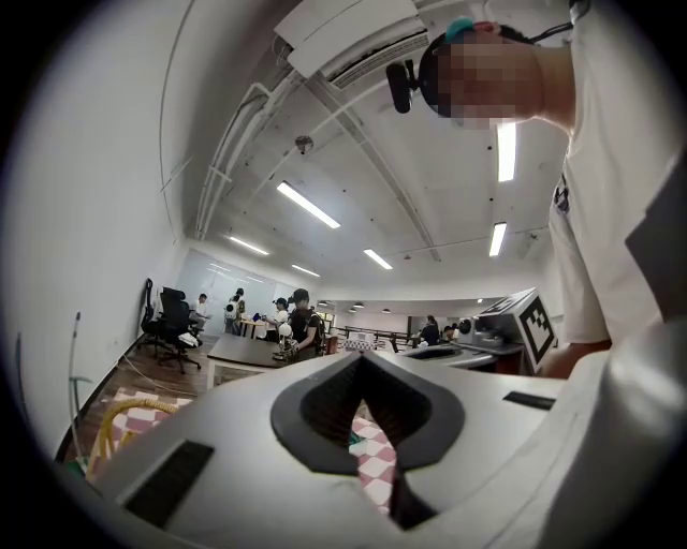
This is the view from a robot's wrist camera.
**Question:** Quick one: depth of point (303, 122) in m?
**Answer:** 1.69

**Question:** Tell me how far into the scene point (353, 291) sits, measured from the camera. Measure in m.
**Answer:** 5.65

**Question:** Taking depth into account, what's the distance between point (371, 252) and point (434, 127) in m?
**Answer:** 2.54

